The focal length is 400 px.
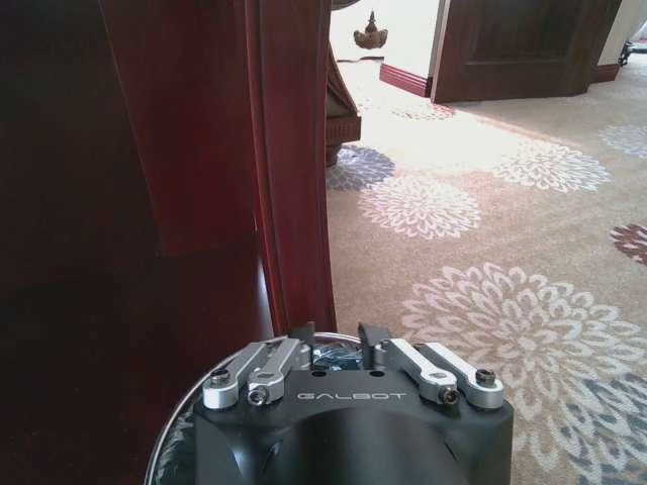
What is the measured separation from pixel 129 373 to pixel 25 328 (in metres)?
0.209

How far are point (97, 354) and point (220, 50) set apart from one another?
1.642 feet

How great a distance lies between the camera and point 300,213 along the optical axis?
1.236ft

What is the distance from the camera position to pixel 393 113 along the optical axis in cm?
169.4

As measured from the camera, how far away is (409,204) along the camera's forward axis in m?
1.055

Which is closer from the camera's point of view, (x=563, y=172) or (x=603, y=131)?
(x=563, y=172)

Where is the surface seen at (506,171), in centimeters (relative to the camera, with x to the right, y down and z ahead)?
(59.5, -23.3, 123.8)

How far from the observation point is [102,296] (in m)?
0.674

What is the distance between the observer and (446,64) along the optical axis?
5.678 feet

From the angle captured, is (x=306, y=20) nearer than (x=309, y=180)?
Yes

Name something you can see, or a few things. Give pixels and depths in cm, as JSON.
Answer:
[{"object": "dark red table leg", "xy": [287, 172], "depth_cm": 35.6}]

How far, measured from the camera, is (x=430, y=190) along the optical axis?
44.27 inches

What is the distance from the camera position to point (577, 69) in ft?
6.237

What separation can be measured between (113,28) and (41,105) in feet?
0.497

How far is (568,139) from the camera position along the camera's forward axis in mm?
1481

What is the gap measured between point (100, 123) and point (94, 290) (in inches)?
11.16

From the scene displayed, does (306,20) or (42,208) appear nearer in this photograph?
(306,20)

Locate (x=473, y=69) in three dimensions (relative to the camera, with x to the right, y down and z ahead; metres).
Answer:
(0.700, -0.794, 1.766)
